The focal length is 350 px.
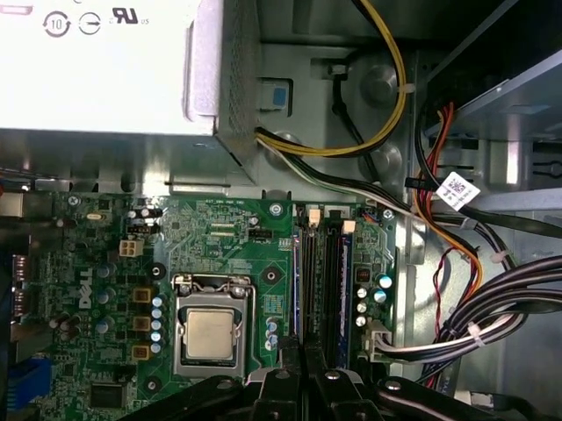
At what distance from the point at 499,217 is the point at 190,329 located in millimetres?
181

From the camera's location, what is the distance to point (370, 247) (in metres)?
0.225

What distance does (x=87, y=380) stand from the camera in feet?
0.738

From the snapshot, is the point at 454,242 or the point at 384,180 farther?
the point at 384,180

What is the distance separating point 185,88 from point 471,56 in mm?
163

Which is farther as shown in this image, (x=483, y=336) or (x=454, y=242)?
(x=454, y=242)

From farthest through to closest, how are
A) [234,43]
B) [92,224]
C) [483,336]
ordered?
[92,224], [483,336], [234,43]

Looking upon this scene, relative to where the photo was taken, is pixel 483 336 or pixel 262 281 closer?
pixel 483 336

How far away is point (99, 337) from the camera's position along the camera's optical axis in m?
0.225

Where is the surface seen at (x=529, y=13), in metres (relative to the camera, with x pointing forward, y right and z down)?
(0.138, 0.100, -0.080)

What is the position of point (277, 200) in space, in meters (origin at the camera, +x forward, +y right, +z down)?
(0.227, -0.001, -0.009)

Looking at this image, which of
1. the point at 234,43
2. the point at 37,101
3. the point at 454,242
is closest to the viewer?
the point at 37,101

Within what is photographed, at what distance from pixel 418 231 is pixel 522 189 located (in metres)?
0.076

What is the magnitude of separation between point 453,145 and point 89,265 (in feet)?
0.830

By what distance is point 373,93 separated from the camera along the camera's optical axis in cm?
23.6

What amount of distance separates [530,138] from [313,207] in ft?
0.479

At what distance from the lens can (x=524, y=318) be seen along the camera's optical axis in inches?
6.20

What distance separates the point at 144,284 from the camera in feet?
0.734

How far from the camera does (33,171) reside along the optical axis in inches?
7.69

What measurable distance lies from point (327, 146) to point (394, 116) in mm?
54

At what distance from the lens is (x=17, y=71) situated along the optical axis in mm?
86

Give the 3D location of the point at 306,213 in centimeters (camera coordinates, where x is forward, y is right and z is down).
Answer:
(22.0, 1.7, 0.0)

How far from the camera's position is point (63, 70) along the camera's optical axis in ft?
0.280
